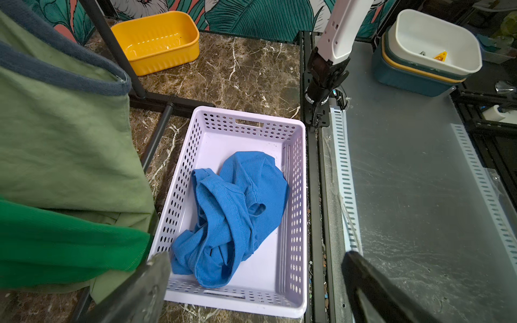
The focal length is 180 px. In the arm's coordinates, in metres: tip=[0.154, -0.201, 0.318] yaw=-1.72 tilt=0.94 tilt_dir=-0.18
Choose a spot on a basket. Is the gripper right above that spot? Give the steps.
Basket: pixel (297, 196)
Where the gripper would land: (248, 256)
Error right in the image ≈ 0.101 m
Error up in the image ≈ 0.106 m
Image right, in the arm's axes = (cos(yaw), sin(yaw)) = (cos(-1.72), sin(-1.72)) = (-0.149, -0.989)
Image up, in the arm's axes = (-sin(yaw), cos(yaw)) = (0.989, -0.149)
Move = error right · image right + error up · image up = 0.101 · (-0.149, -0.989) + 0.106 · (0.989, -0.149) = (0.090, -0.116) m
Target = tip + move = (0.154, -0.201) + (0.090, -0.116) = (0.244, -0.317) m
Distance to move = √(0.090² + (-0.116)²) = 0.147 m
Lined up (within 0.02 m)? 0.147 ≥ 0.02, so no
